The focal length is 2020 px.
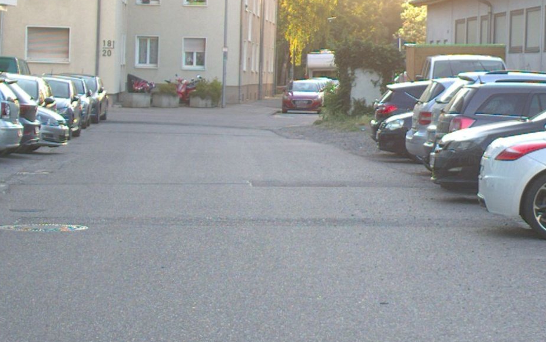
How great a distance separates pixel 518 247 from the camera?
17.4m

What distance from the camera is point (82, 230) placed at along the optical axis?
18993mm

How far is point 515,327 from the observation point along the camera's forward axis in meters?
12.1

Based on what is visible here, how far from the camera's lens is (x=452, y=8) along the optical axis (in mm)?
62755

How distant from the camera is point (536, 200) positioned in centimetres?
1864
